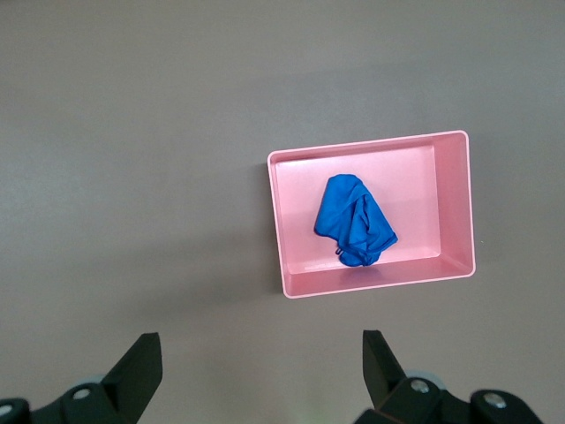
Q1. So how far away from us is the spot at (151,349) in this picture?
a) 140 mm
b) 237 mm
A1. a)

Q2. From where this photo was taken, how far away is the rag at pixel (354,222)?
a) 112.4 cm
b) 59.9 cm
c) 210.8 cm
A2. b)

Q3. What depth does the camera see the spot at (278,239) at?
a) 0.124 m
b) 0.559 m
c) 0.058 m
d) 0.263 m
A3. b)

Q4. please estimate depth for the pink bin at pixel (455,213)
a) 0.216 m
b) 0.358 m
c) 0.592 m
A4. c)

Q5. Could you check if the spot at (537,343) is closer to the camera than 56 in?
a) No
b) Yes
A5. b)

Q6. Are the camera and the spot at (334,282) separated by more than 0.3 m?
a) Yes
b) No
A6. a)

